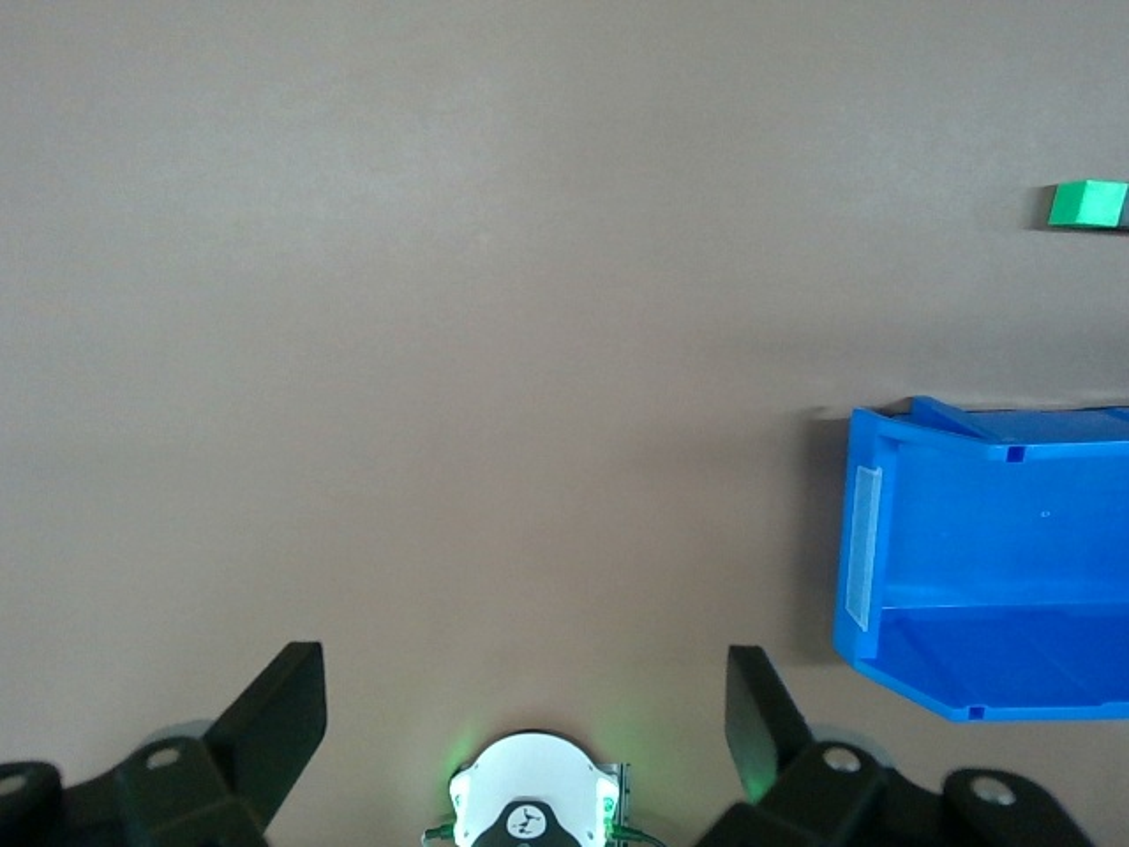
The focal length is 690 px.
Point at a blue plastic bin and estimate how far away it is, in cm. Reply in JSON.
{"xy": [981, 604], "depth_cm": 69.2}
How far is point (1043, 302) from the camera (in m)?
0.615
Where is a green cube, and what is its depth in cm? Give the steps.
Location: (1091, 203)
Opposite edges: (1088, 180), (1088, 226)
Apparent size = 226 - 180 = 46 px
Real size: about 3.7 cm
Distance = focal length * real size / apparent size = 690 * 3.7 / 46 = 55.5 cm
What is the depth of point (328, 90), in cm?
58.1
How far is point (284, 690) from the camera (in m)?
0.131
